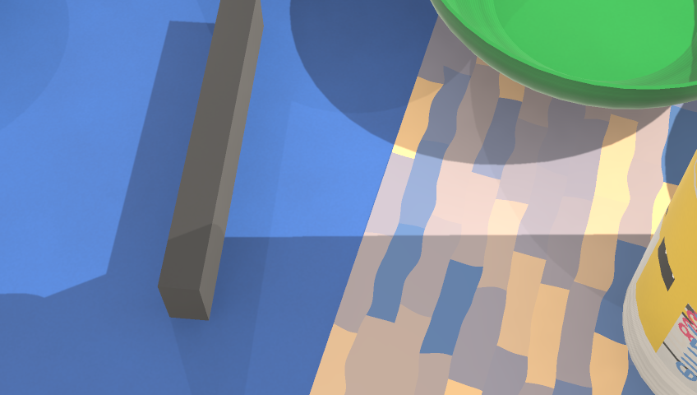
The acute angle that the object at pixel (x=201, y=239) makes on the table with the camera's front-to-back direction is 7°.
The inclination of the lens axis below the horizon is 59°.
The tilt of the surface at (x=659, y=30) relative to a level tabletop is 0°.
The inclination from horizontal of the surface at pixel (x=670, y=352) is 90°.
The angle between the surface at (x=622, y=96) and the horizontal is 84°.
